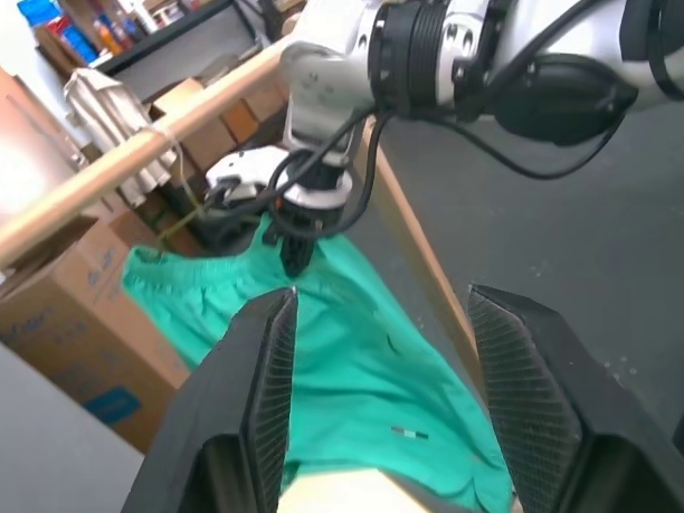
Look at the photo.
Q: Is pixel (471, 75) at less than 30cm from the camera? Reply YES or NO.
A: YES
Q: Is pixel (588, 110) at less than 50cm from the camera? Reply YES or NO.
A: YES
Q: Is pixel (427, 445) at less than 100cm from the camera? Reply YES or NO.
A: YES
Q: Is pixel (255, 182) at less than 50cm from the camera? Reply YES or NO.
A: YES
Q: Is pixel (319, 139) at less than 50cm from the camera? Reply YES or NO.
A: YES
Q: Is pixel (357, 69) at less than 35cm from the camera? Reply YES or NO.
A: YES
